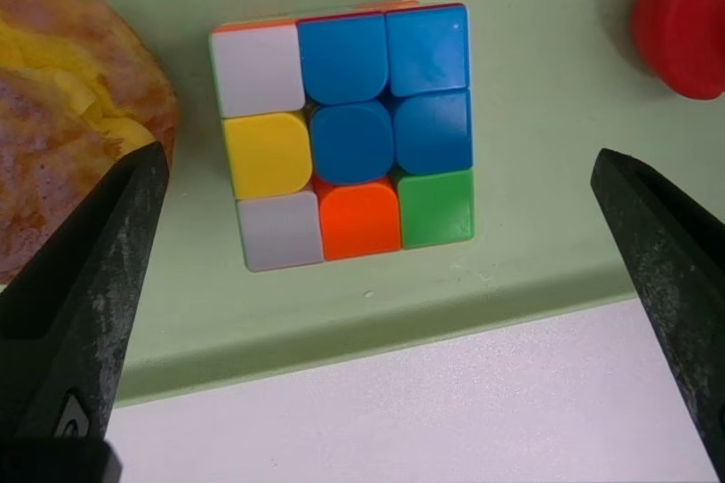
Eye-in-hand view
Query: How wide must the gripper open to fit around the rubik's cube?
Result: 5.5 cm.
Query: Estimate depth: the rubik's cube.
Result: 12.8 cm.
